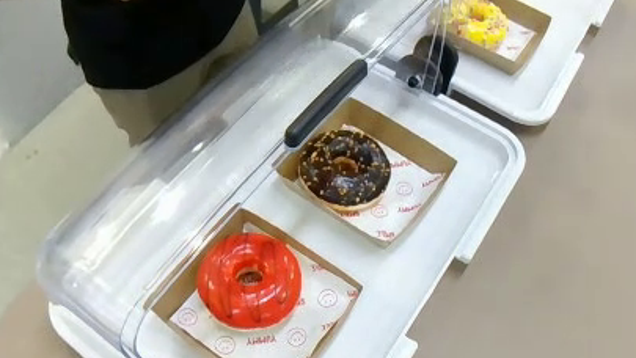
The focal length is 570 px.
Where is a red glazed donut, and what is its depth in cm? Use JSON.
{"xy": [248, 273], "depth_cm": 49.6}
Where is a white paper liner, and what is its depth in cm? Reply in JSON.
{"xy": [274, 355], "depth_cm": 48.5}
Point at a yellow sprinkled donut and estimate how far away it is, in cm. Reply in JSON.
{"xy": [479, 19], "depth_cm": 71.9}
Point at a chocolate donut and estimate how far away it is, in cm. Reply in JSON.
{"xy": [343, 164], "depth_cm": 56.8}
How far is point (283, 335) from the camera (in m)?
0.496
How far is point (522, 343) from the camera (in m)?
0.532
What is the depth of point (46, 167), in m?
1.548
